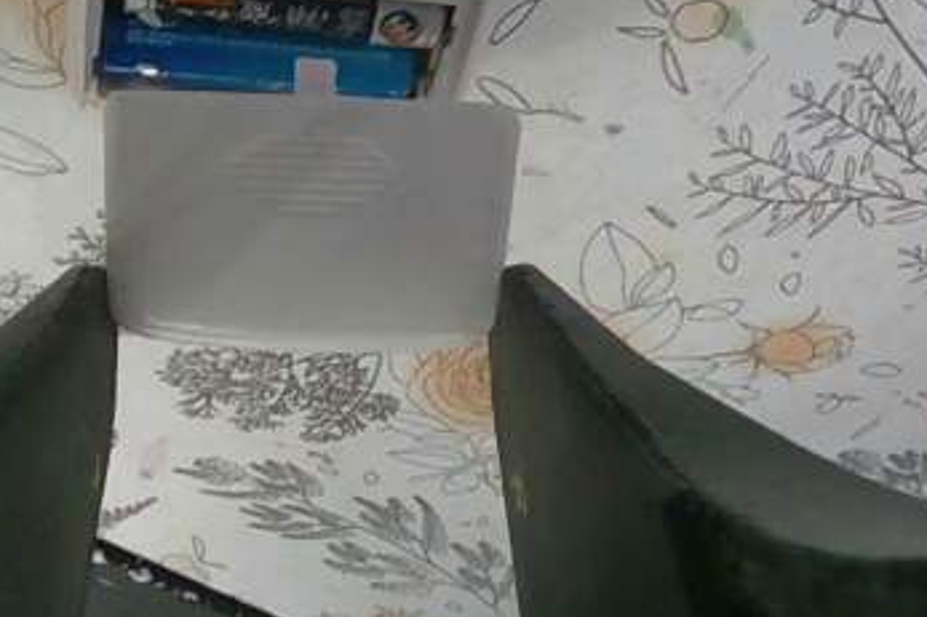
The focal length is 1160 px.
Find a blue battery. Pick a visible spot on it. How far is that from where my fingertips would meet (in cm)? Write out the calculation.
Where the fingertips would meet: at (303, 289), depth ≈ 14.9 cm
Blue battery: at (185, 54), depth ≈ 15.4 cm
Forward = object depth - fingertip depth = 15.4 - 14.9 = 0.5 cm
Right of the fingertips ≈ -1.6 cm
Down from the fingertips ≈ -3.1 cm
Distance = sqrt(forward^2 + right^2 + down^2) = sqrt(0.5^2 + (-1.6)^2 + (-3.1)^2) = 3.5 cm
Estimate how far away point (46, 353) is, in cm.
11.0
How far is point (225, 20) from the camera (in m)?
0.15
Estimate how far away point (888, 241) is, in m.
0.21
